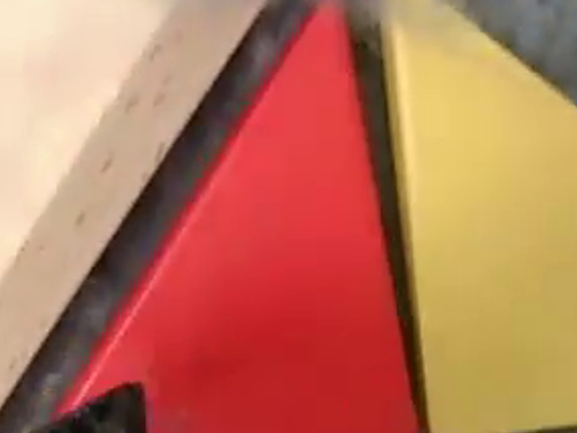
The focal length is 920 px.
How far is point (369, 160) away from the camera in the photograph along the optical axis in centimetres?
13.2

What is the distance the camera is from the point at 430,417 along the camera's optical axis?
13.8 centimetres

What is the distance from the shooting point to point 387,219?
0.139m

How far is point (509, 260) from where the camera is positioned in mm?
134

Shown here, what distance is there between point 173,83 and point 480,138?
0.140 feet

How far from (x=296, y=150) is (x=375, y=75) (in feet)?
0.053

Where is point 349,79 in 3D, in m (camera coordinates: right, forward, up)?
(0.008, 0.129, 0.019)

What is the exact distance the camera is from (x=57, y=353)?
136 millimetres

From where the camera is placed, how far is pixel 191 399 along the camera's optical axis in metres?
0.135

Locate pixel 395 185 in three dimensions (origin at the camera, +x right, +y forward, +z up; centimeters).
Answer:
(1.5, 13.7, 0.4)

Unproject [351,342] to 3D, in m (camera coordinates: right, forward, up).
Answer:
(0.009, 0.136, -0.019)

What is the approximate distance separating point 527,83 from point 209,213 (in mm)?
46

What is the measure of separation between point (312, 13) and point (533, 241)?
44 mm

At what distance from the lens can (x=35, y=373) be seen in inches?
5.39

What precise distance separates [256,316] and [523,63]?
5.0 centimetres

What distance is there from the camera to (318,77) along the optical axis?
128 mm

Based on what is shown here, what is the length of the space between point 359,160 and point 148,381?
4.4 centimetres

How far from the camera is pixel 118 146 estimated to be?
12.1 cm
